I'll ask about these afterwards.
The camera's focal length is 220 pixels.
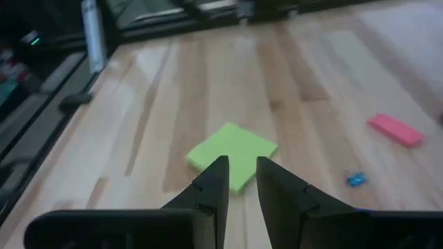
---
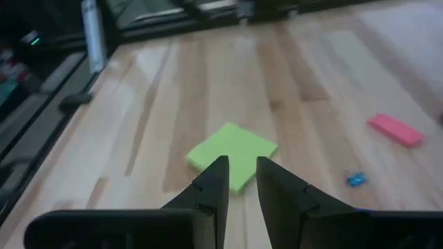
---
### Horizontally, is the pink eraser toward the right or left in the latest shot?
Right

